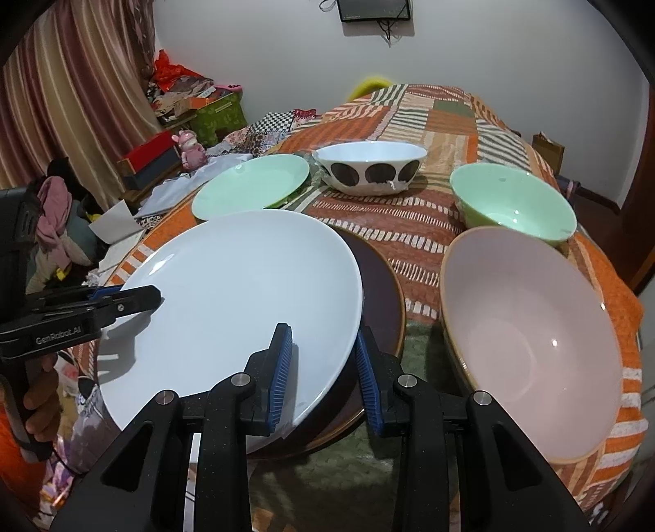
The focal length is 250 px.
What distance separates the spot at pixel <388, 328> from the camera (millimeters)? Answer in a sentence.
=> Along the camera's viewing axis, the spot at pixel <388, 328> is 141 millimeters out.
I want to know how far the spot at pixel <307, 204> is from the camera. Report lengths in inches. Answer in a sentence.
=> From the viewpoint of this photo, the spot at pixel <307, 204> is 11.3 inches away.
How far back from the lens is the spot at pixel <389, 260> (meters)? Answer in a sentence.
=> The z-distance from the camera to the spot at pixel <389, 260> is 0.199 meters.
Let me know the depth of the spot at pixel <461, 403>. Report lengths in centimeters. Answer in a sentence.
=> Relative to the camera, the spot at pixel <461, 403> sits at a depth of 6.5 centimeters.
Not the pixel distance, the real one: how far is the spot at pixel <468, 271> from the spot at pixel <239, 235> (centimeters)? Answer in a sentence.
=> Measured in 3D, the distance from the spot at pixel <468, 271> to the spot at pixel <239, 235> is 17.3 centimeters.
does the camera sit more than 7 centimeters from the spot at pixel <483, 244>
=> yes
